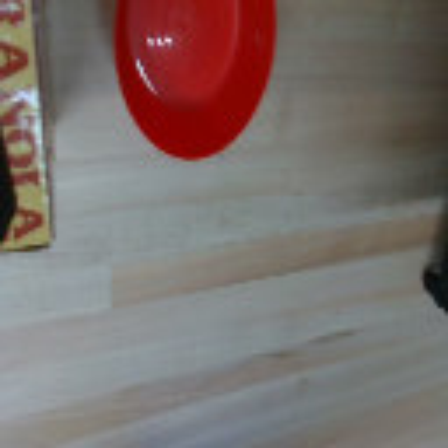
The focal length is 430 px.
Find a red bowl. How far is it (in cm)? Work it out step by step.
Position in the image: (194, 71)
Edges: (120, 80), (267, 80)
Size in pixels = 267 - 120 = 147 px
Real size ≈ 11.3 cm
Distance = focal length * real size / size in pixels = 430 * 11.3 / 147 = 33.1 cm
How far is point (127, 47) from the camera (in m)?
0.320
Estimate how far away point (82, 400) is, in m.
0.409
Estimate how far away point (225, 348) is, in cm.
45.3
